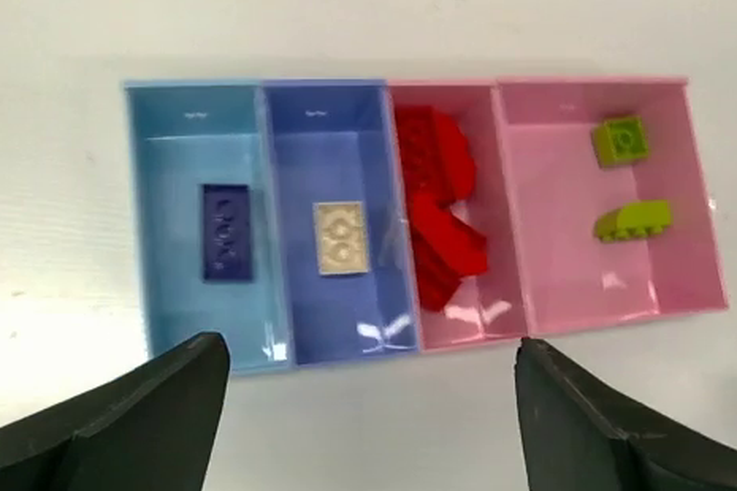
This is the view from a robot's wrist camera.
Physically, the whitish lego seen at (341, 238) is about 49 millimetres in length.
The whitish lego seen at (341, 238) has a width of 34 millimetres.
The object referred to as the dark blue lego seen at (224, 233) is roughly 61 millimetres long.
Measured across, the dark blue lego seen at (224, 233) comes to 30 millimetres.
Measured in 3D, the distance from the dark blue lego seen at (224, 233) to the whitish lego seen at (341, 238) is 76 millimetres.
